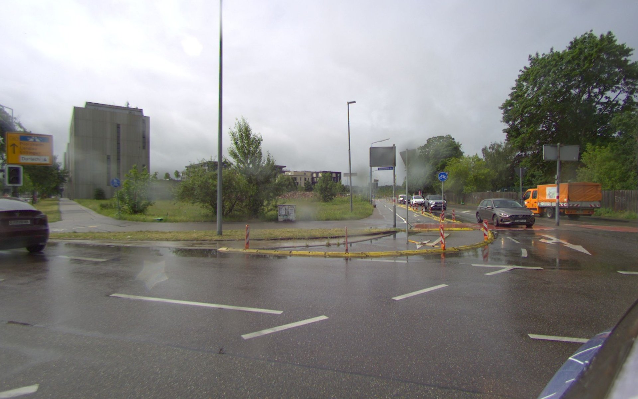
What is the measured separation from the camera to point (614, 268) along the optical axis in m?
7.24

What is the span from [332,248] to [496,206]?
11919mm

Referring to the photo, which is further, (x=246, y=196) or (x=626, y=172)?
(x=626, y=172)

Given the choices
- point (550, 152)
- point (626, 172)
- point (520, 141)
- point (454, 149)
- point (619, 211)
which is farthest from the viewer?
point (454, 149)

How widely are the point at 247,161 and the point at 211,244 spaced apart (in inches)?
445

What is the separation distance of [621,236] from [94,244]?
18287 mm

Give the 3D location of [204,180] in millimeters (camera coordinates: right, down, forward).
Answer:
(-6762, -878, 20168)

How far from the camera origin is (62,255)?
30.4 ft

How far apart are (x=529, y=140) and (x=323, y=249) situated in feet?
139

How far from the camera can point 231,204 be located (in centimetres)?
2174

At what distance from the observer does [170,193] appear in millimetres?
20697

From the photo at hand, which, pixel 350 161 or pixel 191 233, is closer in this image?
pixel 191 233

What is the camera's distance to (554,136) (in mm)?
46221

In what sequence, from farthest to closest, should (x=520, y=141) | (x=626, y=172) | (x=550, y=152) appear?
1. (x=520, y=141)
2. (x=626, y=172)
3. (x=550, y=152)

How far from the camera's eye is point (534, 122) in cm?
4092

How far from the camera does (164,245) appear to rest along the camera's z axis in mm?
10765

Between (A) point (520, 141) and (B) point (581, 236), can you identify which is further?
(A) point (520, 141)

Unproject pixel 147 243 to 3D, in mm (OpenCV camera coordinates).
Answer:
(-5688, 1564, 11220)

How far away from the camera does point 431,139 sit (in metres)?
79.6

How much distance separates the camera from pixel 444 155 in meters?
65.1

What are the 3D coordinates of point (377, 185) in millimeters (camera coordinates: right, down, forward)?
(8054, -1330, 42230)

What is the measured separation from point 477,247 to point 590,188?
18.3 m

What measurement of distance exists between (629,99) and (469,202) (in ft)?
77.0
